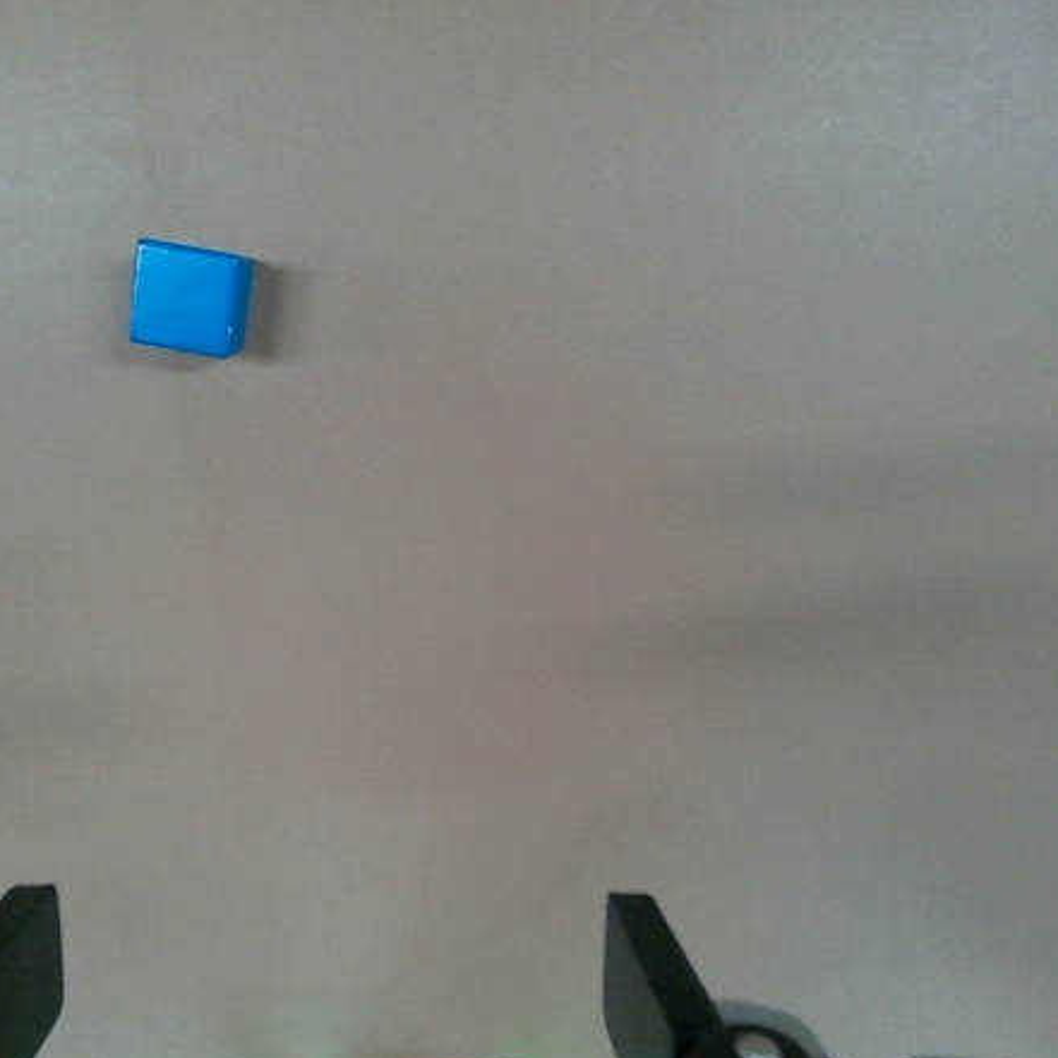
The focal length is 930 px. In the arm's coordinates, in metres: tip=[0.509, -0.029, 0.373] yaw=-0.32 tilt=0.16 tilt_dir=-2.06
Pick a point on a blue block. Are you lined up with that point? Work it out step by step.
Blue block: at (188, 291)
Going straight down, the gripper lands at: (395, 501)
Gap right in the picture ≈ -0.099 m
Gap up in the picture ≈ 0.114 m
Picture right, in the arm's axes = (cos(yaw), sin(yaw)) = (cos(-0.32), sin(-0.32)) = (0.949, -0.315)
Picture up, in the arm's axes = (-sin(yaw), cos(yaw)) = (0.315, 0.949)
Move = gap right × picture right + gap up × picture up = -0.099 × (0.949, -0.315) + 0.114 × (0.315, 0.949) = (-0.058, 0.139) m
Target = tip + move = (0.509, -0.029) + (-0.058, 0.139) = (0.451, 0.110) m
Length of the move = √((-0.058)² + 0.139²) = 0.151 m
Lined up (within 0.02 m)? 0.151 ≥ 0.02, so no
